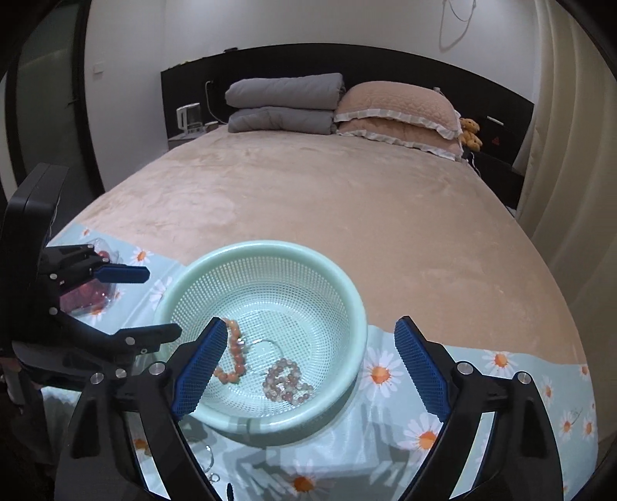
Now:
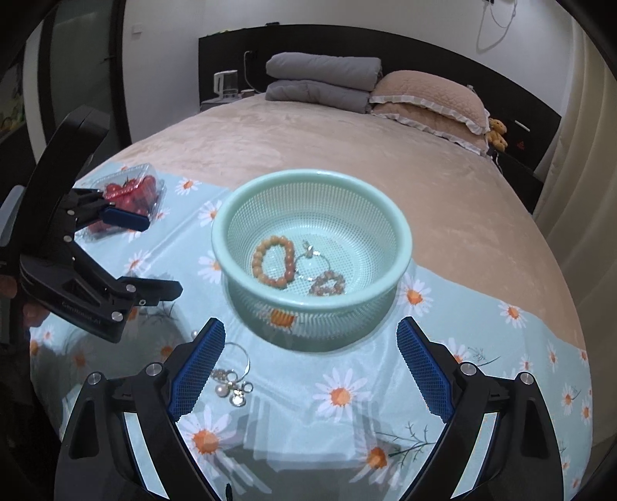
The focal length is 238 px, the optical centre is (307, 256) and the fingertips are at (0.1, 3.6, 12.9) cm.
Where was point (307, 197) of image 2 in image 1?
[256, 270]
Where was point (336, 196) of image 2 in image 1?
[284, 268]
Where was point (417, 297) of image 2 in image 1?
[384, 374]
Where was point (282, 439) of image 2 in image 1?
out of view
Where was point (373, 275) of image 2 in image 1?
[331, 358]
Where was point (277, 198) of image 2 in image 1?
[224, 277]
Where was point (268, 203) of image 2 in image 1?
[211, 286]
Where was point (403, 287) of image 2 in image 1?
[366, 367]
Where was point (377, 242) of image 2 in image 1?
[336, 314]
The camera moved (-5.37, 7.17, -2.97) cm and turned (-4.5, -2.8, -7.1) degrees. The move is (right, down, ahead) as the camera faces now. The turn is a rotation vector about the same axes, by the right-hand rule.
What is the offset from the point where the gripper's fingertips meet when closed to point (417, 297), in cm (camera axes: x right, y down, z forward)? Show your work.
In image 1: (384, 374)
Lens distortion: too large to triangulate
Depth ≈ 26.3 cm
Right of the camera ≈ 13.2 cm
Down from the camera ≈ 5.0 cm
From the fingertips = (right, down, depth) − fingertips = (13.2, 5.0, 26.3) − (0.1, 3.6, 12.9) = (13.1, 1.4, 13.4) cm
Would closing now pinch that exact spot? no
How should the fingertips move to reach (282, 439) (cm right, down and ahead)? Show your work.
In image 1: out of view, so can't triangulate
Depth ≈ 15.8 cm
Right of the camera ≈ -2.2 cm
Down from the camera ≈ 15.7 cm
From the fingertips = (right, down, depth) − fingertips = (-2.2, 15.7, 15.8) − (0.1, 3.6, 12.9) = (-2.3, 12.1, 2.9) cm
Would closing now pinch that exact spot? no
